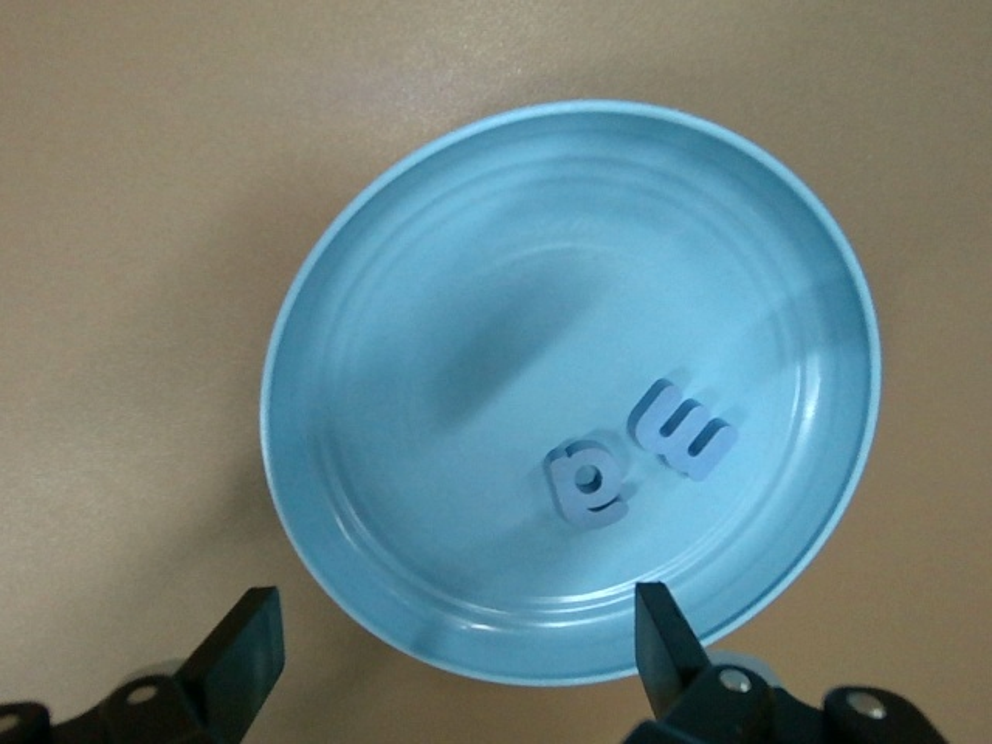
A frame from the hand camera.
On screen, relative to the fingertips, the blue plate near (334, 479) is higher.
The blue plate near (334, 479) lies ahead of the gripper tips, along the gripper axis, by 4 cm.
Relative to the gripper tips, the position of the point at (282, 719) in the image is lower.
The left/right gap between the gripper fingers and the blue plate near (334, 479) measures 4 cm left.
